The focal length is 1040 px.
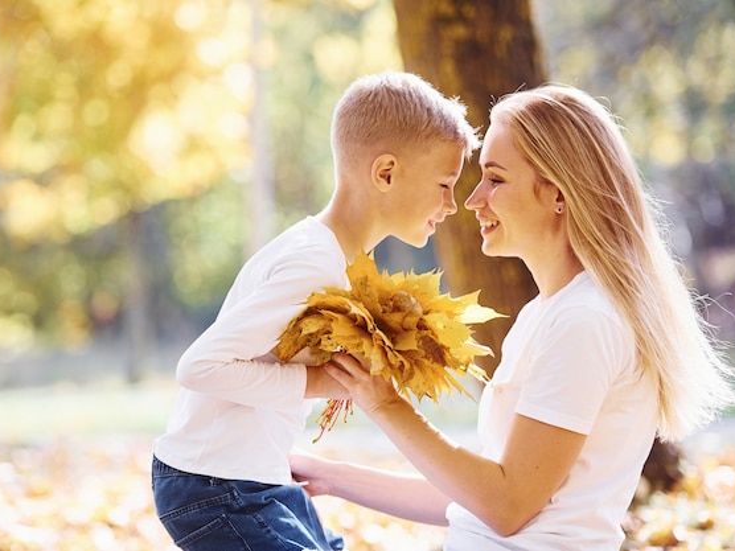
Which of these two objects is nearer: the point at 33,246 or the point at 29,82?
the point at 29,82

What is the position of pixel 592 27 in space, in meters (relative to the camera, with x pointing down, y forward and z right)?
(-4.18, 17.56, 3.79)

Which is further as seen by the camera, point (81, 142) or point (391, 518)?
point (81, 142)

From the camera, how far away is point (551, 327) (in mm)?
2397

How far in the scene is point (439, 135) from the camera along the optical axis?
2874mm

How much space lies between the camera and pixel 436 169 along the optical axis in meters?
2.89

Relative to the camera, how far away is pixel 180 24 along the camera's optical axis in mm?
11682

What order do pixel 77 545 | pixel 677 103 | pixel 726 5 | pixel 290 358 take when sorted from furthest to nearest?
pixel 677 103 → pixel 726 5 → pixel 77 545 → pixel 290 358

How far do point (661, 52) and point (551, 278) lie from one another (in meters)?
15.2

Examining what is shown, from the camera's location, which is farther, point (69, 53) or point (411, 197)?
point (69, 53)

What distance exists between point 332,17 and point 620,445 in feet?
76.0

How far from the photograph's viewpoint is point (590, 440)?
7.94ft

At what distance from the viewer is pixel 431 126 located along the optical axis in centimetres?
286

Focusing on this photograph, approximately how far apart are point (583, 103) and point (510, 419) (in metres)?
0.81

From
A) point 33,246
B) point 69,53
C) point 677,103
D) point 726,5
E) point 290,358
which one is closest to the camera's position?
point 290,358

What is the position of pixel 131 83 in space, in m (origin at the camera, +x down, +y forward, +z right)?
(-2.29, 12.45, -2.82)

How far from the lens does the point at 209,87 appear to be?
1310 cm

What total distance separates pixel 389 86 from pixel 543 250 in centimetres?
63

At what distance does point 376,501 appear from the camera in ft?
9.91

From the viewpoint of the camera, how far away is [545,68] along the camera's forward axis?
194 inches

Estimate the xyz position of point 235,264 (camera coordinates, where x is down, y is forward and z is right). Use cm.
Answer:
(-29, 2807, -355)

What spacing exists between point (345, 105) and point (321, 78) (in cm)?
2349

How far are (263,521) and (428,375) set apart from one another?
56 centimetres
